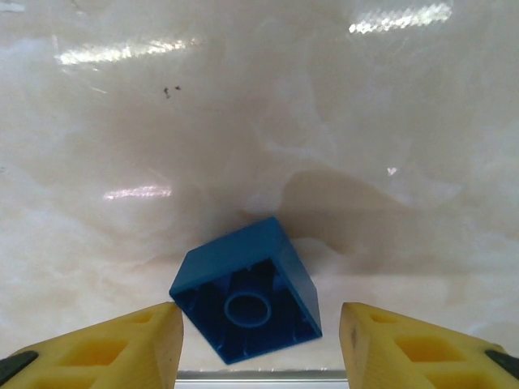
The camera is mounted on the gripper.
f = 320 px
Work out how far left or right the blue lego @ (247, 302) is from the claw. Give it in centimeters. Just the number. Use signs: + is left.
0.4
